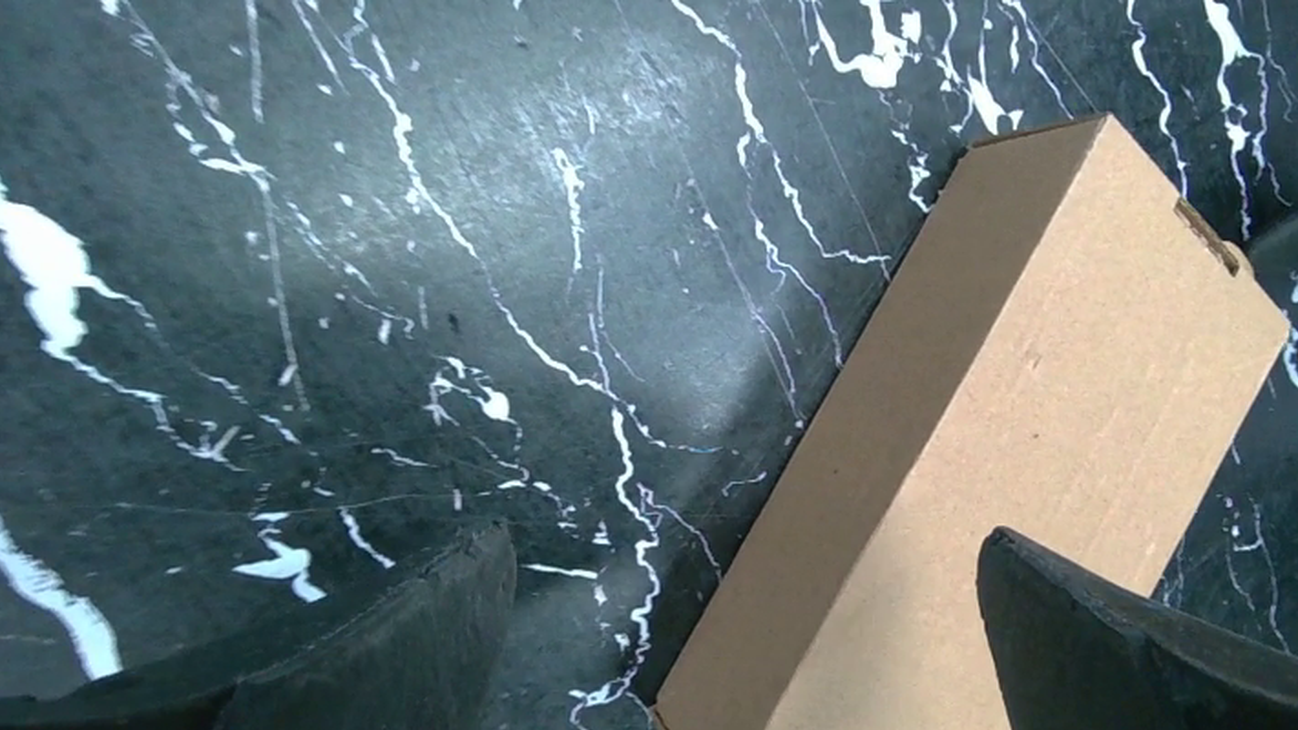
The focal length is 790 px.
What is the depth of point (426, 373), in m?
0.177
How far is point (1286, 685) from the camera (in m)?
0.074
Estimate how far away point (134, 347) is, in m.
0.154
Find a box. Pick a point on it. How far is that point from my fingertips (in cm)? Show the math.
Where the fingertips would meet: pixel (743, 539), depth ≈ 14.9 cm
Box: pixel (1068, 347), depth ≈ 18.5 cm
Ahead = object depth − fingertip depth = 18.5 − 14.9 = 3.6 cm
Right of the fingertips ≈ 7.6 cm
Down from the fingertips ≈ -4.1 cm
Straight-line distance = √(ahead² + right² + down²) = √(3.6² + 7.6² + (-4.1)²) = 9.4 cm
